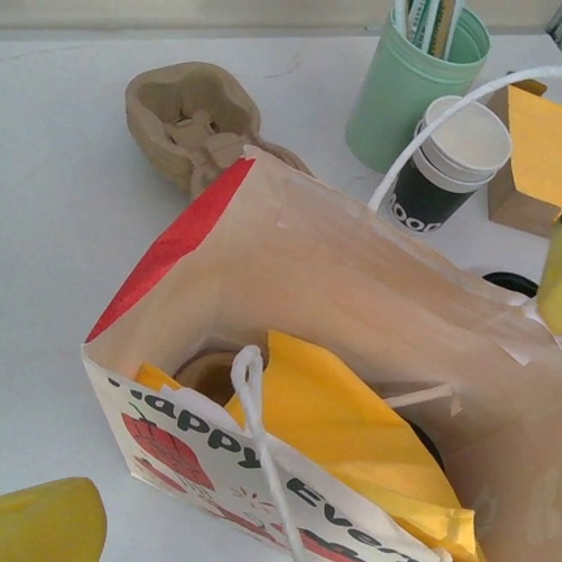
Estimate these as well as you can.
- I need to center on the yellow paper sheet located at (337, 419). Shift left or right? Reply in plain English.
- left
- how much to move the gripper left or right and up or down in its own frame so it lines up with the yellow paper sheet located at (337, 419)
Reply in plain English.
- Move the gripper 1.2 cm to the left and 13.3 cm down.
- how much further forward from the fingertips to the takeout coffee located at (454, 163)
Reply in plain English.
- Around 39.4 cm forward.
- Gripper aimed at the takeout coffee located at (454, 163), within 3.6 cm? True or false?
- False.
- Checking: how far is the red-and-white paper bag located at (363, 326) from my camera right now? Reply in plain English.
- I'd say 31.5 cm.
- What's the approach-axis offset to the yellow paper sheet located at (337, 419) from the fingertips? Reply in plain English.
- That'd be 19.9 cm.
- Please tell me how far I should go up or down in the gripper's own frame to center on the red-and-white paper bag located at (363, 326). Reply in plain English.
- Shift 7.3 cm down.
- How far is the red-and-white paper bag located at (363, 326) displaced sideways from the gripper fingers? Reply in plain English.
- It's 0.5 cm to the right.
